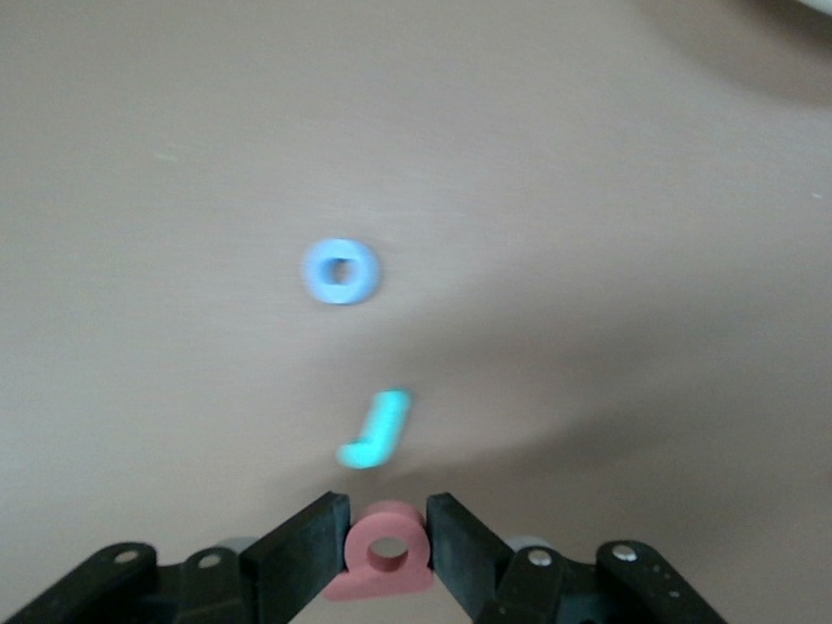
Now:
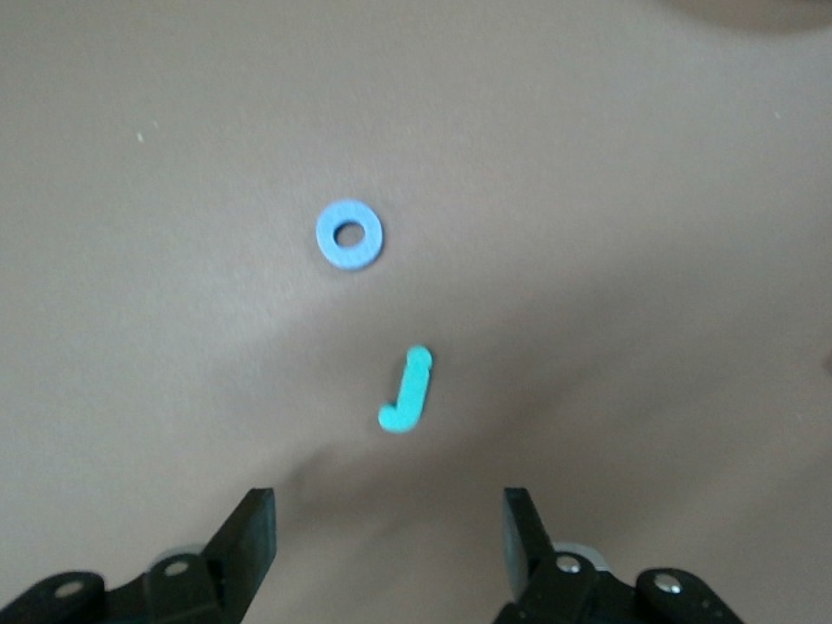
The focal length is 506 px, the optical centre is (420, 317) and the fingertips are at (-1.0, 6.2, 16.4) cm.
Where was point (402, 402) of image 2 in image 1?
[365, 441]
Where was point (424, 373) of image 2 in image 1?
[395, 414]
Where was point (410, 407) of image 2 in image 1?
[374, 446]
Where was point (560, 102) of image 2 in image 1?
[573, 159]
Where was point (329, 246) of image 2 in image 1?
[320, 280]
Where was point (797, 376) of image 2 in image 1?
[797, 479]
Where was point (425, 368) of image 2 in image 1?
[396, 410]
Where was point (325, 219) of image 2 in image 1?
[320, 254]
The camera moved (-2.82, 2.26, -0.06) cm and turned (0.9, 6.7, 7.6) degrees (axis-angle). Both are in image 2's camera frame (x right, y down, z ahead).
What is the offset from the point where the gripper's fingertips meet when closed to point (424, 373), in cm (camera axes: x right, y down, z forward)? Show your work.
In image 1: (395, 414)
Lens distortion: small
Without the rotation = (395, 414) rotated by (-0.9, -6.7, -7.6) degrees = (349, 430)
Disparity in x = 349 - 424 = -75 px
Pixels from centre = 349 - 420 = -71 px
Depth = (focal length · move right - pixels from centre · move ahead) / disparity = (506 · (-2.82) - (-71) · (-0.06)) / (-75) = (-1426.92 - 4.26) / (-75) = -1431.18 / (-75) = 19.1 cm
Right of the camera = (x - centre x) · depth / focal length = (424 - 420) · 19.1 / 506 = 0.2 cm
Down from the camera = (y - centre y) · depth / focal length = (373 - 317) · 19.1 / 506 = 2.1 cm
Offset = (right, down, depth) - fingertips = (0.2, 2.1, 19.1) - (-1.0, 6.2, 16.4) = (1.2, -4.1, 2.7) cm
Between the fingers? no
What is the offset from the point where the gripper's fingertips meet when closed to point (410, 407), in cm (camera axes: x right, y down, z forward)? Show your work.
In image 1: (374, 446)
Lens distortion: small
Without the rotation = (374, 446) rotated by (-0.9, -6.7, -7.6) degrees = (332, 466)
Disparity in x = 332 - 410 = -78 px
Pixels from centre = 332 - 420 = -88 px
Depth = (focal length · move right - pixels from centre · move ahead) / disparity = (506 · (-2.82) - (-88) · (-0.06)) / (-78) = (-1426.92 - 5.28) / (-78) = -1432.2 / (-78) = 18.4 cm
Right of the camera = (x - centre x) · depth / focal length = (410 - 420) · 18.4 / 506 = -0.4 cm
Down from the camera = (y - centre y) · depth / focal length = (407 - 317) · 18.4 / 506 = 3.3 cm
Offset = (right, down, depth) - fingertips = (-0.4, 3.3, 18.4) - (-1.0, 6.2, 16.4) = (0.6, -2.9, 2.0) cm
Between the fingers? no
